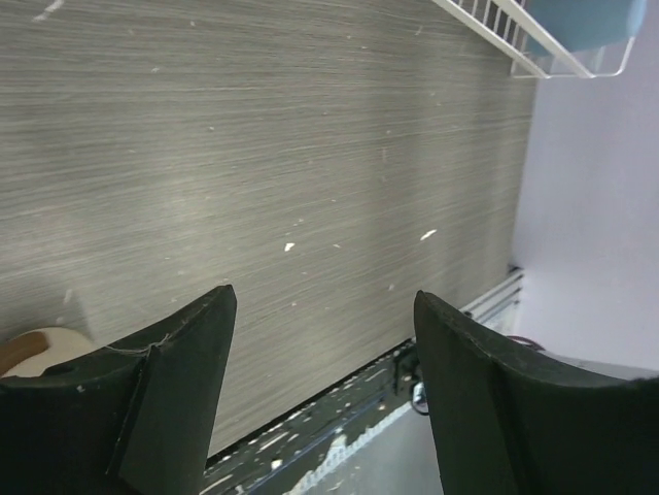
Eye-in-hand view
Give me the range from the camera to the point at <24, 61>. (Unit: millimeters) Maybe 222 millimeters.
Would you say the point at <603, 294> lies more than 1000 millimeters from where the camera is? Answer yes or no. no
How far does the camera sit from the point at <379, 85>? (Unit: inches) About 16.2 inches from the camera.
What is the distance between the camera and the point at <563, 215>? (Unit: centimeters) 73.9 centimeters, roughly.
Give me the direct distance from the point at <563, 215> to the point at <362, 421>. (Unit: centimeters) About 52.4 centimeters.
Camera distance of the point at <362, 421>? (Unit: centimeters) Its depth is about 55.1 centimeters.
